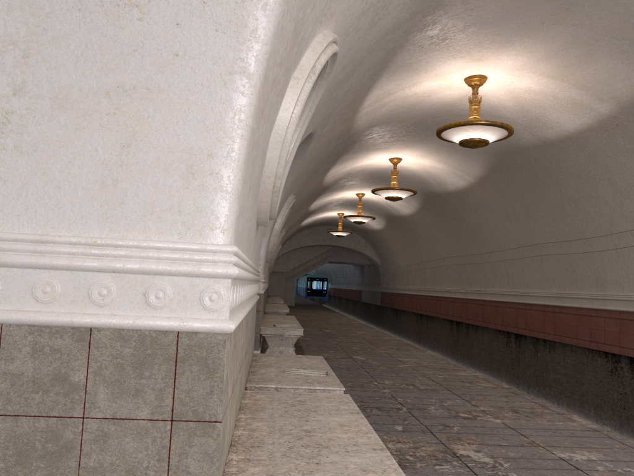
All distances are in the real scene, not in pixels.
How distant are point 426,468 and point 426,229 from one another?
46.4 ft

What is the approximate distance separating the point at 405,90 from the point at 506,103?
172cm

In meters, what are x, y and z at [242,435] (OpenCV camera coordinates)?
(-0.30, 0.80, 2.22)

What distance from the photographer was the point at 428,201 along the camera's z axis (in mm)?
15122

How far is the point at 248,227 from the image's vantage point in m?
2.47

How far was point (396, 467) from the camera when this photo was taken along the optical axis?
1921 millimetres

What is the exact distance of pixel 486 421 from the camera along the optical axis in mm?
4885

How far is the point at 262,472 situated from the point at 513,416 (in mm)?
4008

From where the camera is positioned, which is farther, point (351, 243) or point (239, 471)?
point (351, 243)

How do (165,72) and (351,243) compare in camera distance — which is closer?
(165,72)

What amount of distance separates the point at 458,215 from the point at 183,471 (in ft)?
43.7

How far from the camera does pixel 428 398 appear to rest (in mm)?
5794

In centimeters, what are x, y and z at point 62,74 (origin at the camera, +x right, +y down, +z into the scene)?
(-76, -49, 163)

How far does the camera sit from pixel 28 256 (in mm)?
1585

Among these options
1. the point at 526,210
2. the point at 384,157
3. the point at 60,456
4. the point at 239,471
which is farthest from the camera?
the point at 384,157

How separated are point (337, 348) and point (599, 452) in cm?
626

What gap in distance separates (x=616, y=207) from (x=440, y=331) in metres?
10.2

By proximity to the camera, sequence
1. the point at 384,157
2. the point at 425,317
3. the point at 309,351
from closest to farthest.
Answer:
the point at 309,351 < the point at 384,157 < the point at 425,317

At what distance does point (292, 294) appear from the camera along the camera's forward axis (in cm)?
2854

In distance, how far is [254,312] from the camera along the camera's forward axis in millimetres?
4315

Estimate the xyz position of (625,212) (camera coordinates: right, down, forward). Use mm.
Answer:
(4579, -381, 8145)

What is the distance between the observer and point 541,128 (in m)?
8.39

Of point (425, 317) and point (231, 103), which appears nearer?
point (231, 103)
